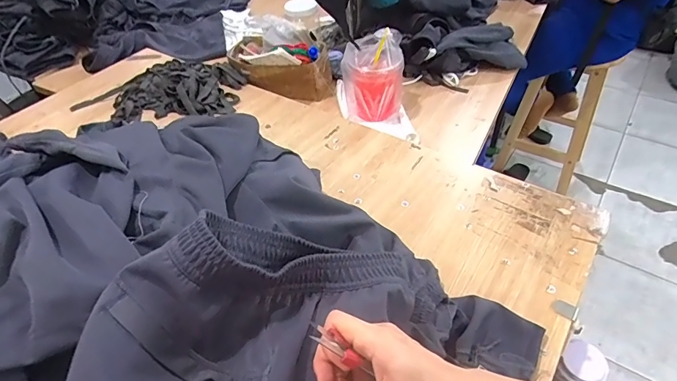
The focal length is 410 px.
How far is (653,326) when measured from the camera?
1.26 m

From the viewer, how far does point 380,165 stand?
2.449 ft

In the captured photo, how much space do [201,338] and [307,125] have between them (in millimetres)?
576

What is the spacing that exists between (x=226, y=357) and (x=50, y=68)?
119.7 cm

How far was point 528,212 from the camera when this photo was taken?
2.120 feet

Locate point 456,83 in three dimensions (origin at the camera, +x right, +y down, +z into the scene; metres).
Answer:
(0.282, -0.256, 0.986)

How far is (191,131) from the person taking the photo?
0.47 metres

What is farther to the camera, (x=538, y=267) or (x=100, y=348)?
(x=538, y=267)

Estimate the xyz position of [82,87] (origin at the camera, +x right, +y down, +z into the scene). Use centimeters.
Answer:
(-67.3, -27.1, 108.1)

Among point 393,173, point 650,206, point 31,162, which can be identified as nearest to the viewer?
point 31,162

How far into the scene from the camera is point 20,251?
340 millimetres

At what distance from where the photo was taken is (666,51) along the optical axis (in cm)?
205.0

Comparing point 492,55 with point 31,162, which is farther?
point 492,55

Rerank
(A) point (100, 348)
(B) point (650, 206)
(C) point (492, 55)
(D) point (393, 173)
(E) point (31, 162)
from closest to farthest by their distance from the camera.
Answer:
1. (A) point (100, 348)
2. (E) point (31, 162)
3. (D) point (393, 173)
4. (C) point (492, 55)
5. (B) point (650, 206)

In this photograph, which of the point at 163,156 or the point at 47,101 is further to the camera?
the point at 47,101

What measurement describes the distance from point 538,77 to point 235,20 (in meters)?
1.00

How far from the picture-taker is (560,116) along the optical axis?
1662mm

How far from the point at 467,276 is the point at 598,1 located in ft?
3.21

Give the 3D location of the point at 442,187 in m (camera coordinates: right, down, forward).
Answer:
(0.179, -0.006, 0.704)

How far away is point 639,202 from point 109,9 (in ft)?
6.36

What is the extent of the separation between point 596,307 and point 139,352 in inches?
56.92

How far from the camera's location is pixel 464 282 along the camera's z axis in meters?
0.57

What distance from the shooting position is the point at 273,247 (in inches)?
15.44
